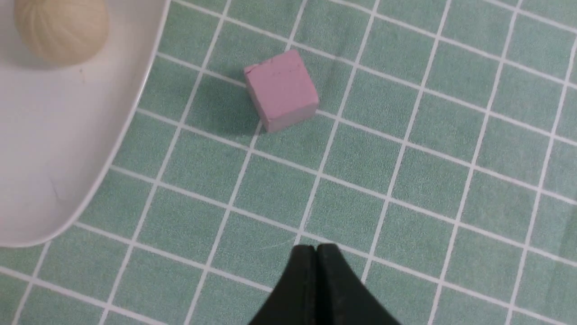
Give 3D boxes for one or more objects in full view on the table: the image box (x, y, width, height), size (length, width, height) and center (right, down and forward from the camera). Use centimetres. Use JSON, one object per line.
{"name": "pink block", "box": [244, 50, 75, 82], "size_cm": [3.9, 3.7, 3.7], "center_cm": [-0.5, -4.2, 26.7]}

